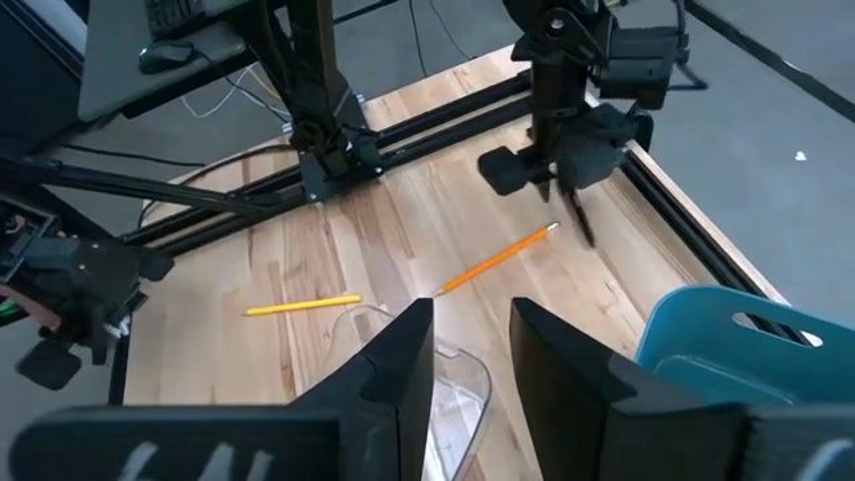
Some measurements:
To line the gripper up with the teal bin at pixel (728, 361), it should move 0.28 meters right and 0.20 meters down.
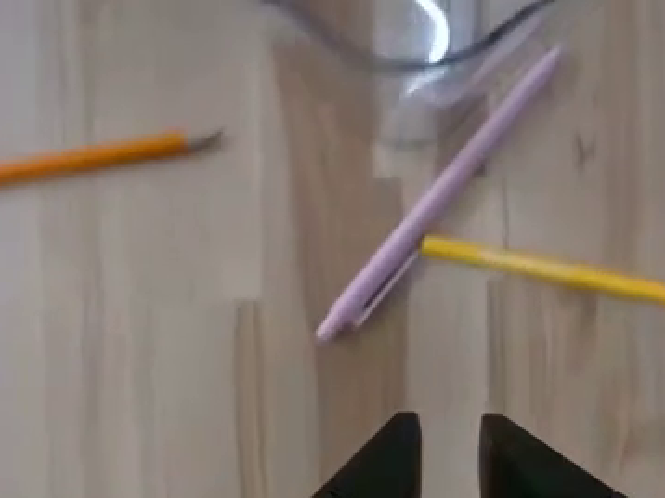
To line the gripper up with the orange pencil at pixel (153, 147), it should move 0.11 meters left and 0.05 meters up.
